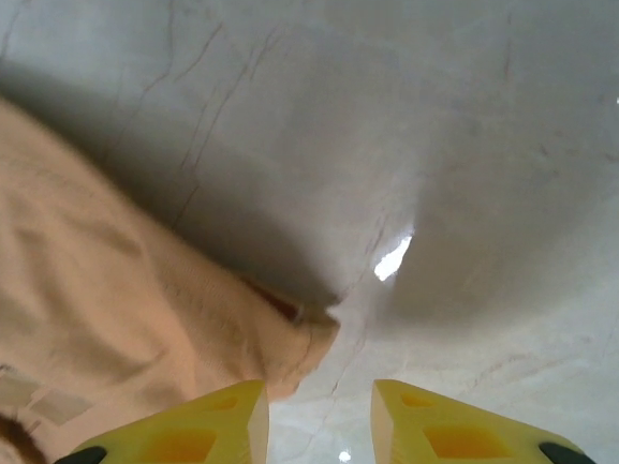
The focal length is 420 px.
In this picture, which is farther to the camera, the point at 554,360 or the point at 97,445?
the point at 554,360

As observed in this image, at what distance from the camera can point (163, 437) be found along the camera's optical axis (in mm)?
69

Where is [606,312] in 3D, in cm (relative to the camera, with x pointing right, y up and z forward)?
(5.7, -1.5, 7.9)

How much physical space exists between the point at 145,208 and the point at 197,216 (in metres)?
0.013

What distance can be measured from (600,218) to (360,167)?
4.0cm

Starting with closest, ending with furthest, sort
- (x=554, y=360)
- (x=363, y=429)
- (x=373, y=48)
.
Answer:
(x=373, y=48) → (x=554, y=360) → (x=363, y=429)

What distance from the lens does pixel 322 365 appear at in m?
0.116

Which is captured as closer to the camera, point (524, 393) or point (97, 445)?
point (97, 445)

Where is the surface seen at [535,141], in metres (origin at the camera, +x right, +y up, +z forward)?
(0.034, 0.014, 0.063)

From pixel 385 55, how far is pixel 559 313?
6.0 centimetres

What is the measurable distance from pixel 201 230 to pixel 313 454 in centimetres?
10.8

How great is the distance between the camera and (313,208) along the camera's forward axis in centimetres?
8.2

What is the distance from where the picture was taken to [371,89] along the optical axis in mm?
65

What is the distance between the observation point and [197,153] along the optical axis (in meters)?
0.080

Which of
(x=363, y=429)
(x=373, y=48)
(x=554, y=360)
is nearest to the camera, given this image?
(x=373, y=48)

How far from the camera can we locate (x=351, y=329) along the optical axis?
10.2 cm

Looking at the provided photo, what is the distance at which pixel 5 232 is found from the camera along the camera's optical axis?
103 mm

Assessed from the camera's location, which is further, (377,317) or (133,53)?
(377,317)

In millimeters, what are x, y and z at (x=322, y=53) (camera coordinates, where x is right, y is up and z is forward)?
(2, 27, 64)

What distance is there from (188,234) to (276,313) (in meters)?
0.027

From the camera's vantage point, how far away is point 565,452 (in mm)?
59

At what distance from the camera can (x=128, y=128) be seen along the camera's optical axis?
0.082 meters

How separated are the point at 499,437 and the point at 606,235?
0.038m
